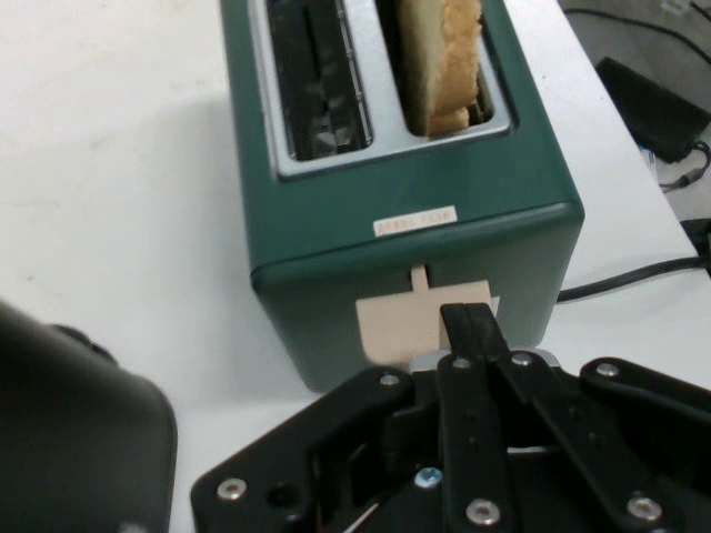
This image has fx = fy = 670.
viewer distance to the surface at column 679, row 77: 125.2 centimetres
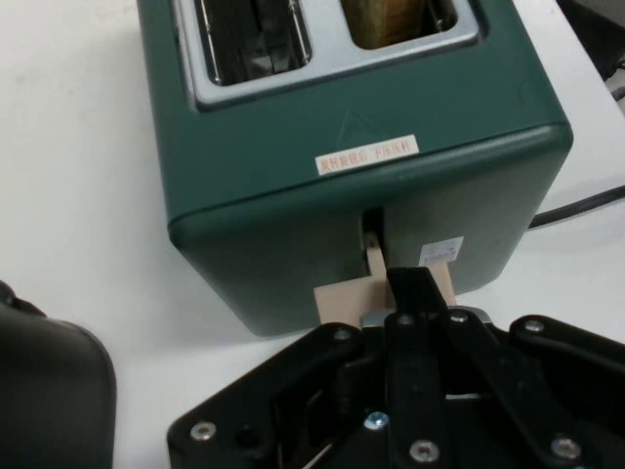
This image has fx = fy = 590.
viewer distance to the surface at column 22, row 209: 35.1 centimetres
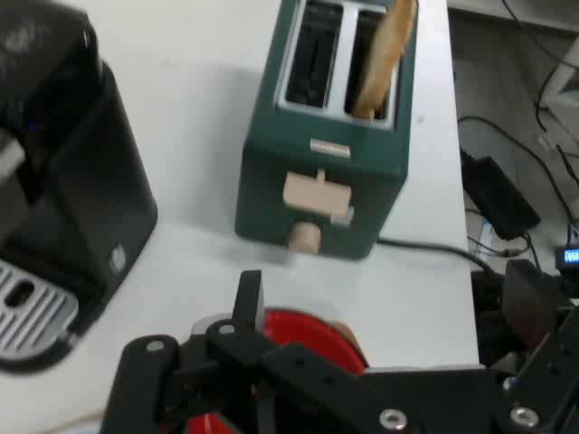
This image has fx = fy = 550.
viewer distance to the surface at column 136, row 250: 48.4 centimetres
